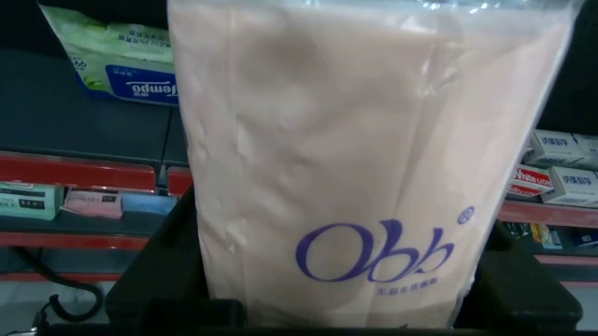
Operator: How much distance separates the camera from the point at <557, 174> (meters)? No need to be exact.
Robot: 0.53
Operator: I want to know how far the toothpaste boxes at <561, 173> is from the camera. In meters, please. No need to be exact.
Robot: 0.54
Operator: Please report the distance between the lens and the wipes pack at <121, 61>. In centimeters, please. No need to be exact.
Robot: 32
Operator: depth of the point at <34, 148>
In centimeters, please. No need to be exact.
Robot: 34
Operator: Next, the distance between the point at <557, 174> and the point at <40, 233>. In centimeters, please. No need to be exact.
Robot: 102
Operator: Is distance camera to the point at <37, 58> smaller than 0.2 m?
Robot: no
